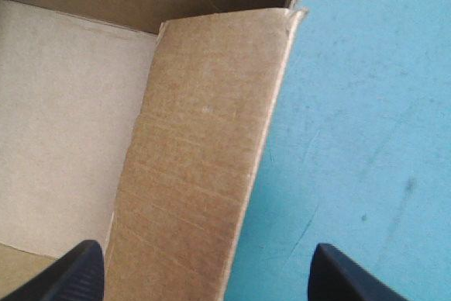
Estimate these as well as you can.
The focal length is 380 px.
lateral move to align with the box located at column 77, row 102:
left by 0.092 meters
the box up/down offset (gripper frame):
up by 0.019 meters
forward distance from the gripper tips along the gripper's pointing direction to the box:
0.175 meters
